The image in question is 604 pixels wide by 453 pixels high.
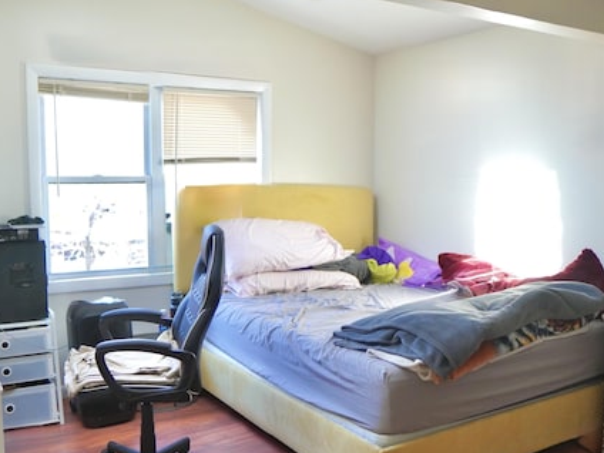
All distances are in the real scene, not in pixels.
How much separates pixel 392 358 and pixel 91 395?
173 cm

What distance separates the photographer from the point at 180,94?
424cm

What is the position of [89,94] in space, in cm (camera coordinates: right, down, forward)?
(-134, -83, 394)

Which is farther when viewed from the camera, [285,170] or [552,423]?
[285,170]

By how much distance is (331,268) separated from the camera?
412 cm

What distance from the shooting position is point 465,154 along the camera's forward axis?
4.16 meters

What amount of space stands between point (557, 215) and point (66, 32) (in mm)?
3062

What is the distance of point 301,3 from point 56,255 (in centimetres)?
225

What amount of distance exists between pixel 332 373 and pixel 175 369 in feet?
2.25

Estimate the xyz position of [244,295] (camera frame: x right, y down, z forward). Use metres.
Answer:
(-0.34, 0.41, 3.71)

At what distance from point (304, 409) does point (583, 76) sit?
2315mm

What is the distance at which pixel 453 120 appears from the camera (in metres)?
4.23

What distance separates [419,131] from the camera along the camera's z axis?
14.8 feet

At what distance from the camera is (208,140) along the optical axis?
4407 mm

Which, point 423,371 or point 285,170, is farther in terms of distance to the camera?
point 285,170

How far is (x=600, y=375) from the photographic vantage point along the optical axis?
305 centimetres

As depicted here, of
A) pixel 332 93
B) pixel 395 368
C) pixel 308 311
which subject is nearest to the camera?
pixel 395 368

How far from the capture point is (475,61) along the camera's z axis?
4.06 metres

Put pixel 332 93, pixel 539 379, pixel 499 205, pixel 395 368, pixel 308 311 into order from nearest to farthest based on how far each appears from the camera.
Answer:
1. pixel 395 368
2. pixel 539 379
3. pixel 308 311
4. pixel 499 205
5. pixel 332 93

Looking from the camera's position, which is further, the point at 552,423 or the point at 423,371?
the point at 552,423

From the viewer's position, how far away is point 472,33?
407cm

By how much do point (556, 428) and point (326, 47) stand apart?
3.07 metres

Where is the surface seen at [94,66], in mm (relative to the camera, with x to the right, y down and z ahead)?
(-1270, -980, 3852)
